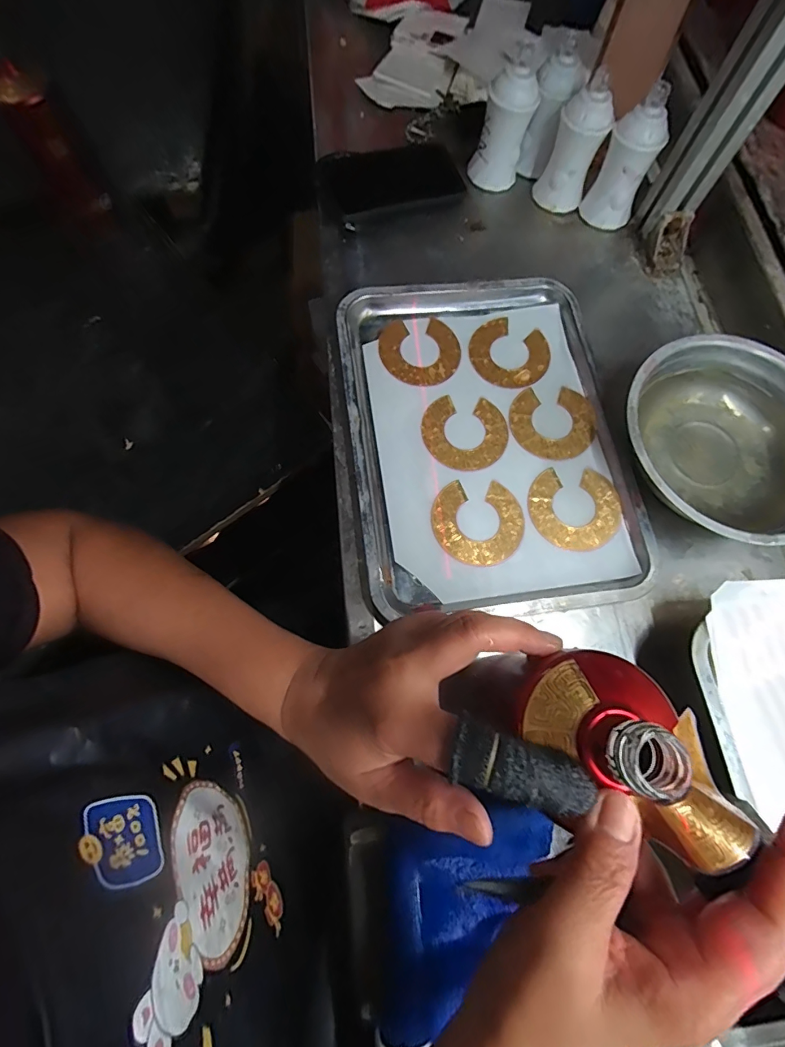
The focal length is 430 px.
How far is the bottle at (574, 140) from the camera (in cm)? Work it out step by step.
Endpoints: (605, 67), (543, 209)
Physical size: about 17.2 cm
Size in the image = sqrt((605 - 543)^2 + (209 - 67)^2) = 155 px
Depth = focal length * physical size / size in the image = 430 * 17.2 / 155 = 47.7 cm
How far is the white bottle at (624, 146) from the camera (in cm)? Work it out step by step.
Endpoints: (666, 82), (594, 228)
Physical size: about 17.9 cm
Size in the image = sqrt((666 - 594)^2 + (228 - 82)^2) = 163 px
Depth = focal length * physical size / size in the image = 430 * 17.9 / 163 = 47.2 cm
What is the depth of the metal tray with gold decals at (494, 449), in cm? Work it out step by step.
Endpoints: (514, 279), (514, 616)
Physical size: about 32.0 cm
Size in the image = 616 - 279 = 337 px
Depth = focal length * physical size / size in the image = 430 * 32.0 / 337 = 40.8 cm
